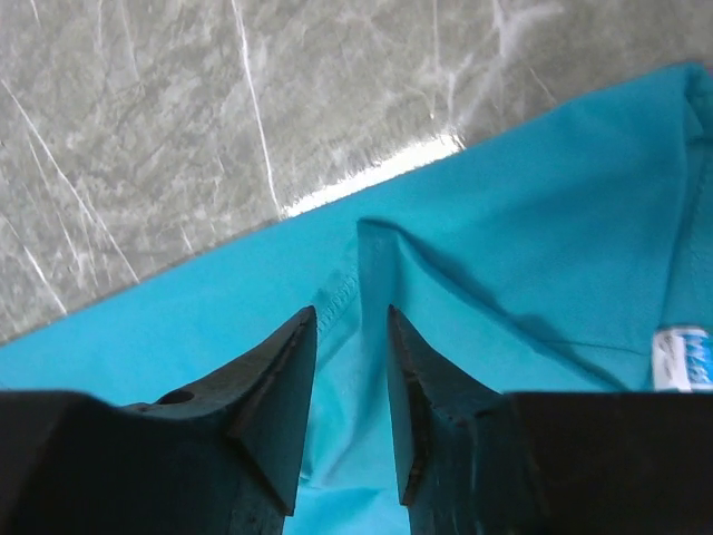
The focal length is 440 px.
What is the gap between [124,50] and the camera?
0.784 ft

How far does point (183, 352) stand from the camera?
0.296 meters

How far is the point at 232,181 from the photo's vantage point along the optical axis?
23.6cm

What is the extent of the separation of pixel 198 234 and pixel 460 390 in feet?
0.716

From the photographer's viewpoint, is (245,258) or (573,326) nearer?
(573,326)

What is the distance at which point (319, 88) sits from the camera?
0.197 m

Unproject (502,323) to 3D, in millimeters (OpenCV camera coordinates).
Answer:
(59, 25, 188)

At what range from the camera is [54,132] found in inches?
11.31

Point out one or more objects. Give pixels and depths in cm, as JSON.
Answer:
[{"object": "white label", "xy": [680, 357], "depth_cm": 16.6}]

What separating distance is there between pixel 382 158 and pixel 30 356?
39.2 cm

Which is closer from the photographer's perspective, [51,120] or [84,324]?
[51,120]

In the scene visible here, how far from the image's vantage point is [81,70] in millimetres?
258

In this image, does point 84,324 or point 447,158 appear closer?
point 447,158

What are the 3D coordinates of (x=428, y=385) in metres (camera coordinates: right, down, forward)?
(0.012, 0.023, 0.083)

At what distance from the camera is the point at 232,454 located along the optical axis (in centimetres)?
6.6

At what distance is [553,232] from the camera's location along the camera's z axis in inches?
6.73

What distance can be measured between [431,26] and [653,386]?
16.8 cm

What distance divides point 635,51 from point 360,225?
0.405 ft
